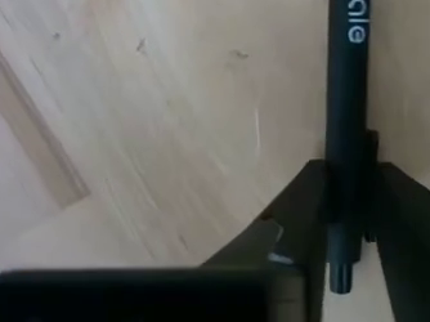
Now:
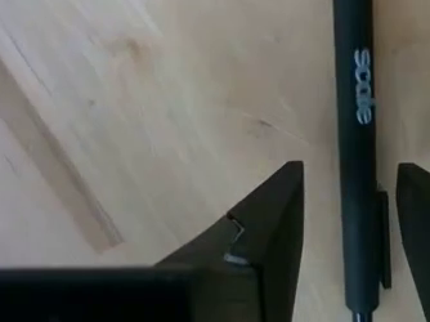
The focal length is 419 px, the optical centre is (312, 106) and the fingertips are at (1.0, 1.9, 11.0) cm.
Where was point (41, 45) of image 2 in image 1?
out of view
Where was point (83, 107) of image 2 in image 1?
[46, 39]
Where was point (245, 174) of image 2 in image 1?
[222, 113]
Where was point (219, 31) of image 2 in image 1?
out of view
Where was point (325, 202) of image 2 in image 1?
[307, 139]
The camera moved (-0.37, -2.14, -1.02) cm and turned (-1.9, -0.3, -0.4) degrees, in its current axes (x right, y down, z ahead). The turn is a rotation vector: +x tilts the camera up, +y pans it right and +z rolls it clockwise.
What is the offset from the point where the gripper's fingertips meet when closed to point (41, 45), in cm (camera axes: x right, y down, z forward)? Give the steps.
Match in image 1: out of view, so can't triangulate
Estimated depth ≈ 11.5 cm
Right of the camera = (x - centre x) × depth / focal length = (41 - 312) × 11.5 / 419 = -7.4 cm
Down from the camera = (y - centre y) × depth / focal length = (45 - 106) × 11.5 / 419 = -1.7 cm
From the fingertips = (right, down, depth) - fingertips = (-7.4, -1.7, 11.5) - (1.0, 1.9, 11.0) = (-8.4, -3.6, 0.5) cm
Is that point where the fingertips would close? no
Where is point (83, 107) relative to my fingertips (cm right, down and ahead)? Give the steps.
Match in image 1: (46, 39)
Lens distortion: small
Without the rotation = (46, 39) rotated by (1.9, 0.3, 0.4) degrees = (48, 23)
Disparity in y = 23 - 107 = -84 px
Pixels from centre = 23 - 106 = -83 px
Depth = (focal length × move down - pixels from centre × move ahead) / disparity = (419 × (-2.14) - (-83) × (-1.02)) / (-84) = (-896.66 - 84.66) / (-84) = -981.32 / (-84) = 11.7 cm
Right of the camera = (x - centre x) × depth / focal length = (83 - 312) × 11.7 / 419 = -6.4 cm
Down from the camera = (y - centre y) × depth / focal length = (107 - 106) × 11.7 / 419 = 0.0 cm
From the fingertips = (right, down, depth) - fingertips = (-6.4, 0.0, 11.7) - (1.0, 1.9, 11.0) = (-7.4, -1.9, 0.7) cm
Is that point where the fingertips would close? no
